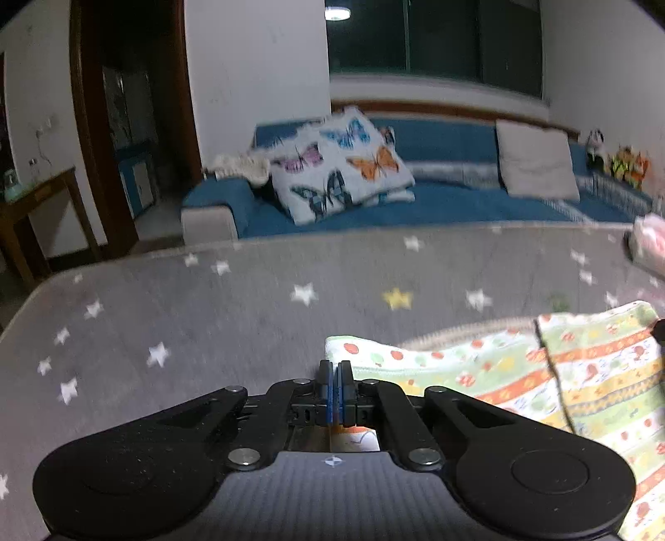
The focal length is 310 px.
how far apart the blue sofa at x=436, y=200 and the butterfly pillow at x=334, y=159 Around 51.0 cm.
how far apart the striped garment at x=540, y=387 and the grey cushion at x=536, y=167 Around 183.7 cm.
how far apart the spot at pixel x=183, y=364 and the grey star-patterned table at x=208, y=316 Around 5.7 cm.
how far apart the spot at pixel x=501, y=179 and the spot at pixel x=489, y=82 Around 123.2 cm.
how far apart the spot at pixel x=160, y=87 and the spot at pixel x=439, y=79 Around 300.7 cm.
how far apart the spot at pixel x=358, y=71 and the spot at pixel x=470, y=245 Around 225.8 cm.
